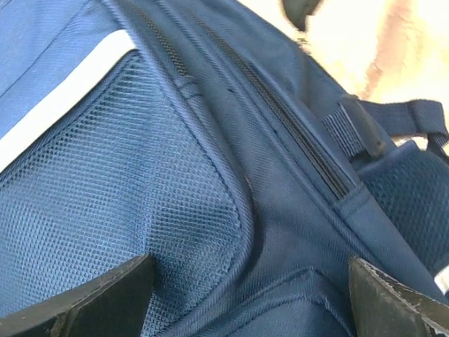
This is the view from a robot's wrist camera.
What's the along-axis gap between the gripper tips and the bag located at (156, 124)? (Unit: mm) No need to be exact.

34 mm

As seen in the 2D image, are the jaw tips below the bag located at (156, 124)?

yes

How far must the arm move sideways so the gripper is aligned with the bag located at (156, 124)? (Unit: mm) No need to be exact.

36 mm left

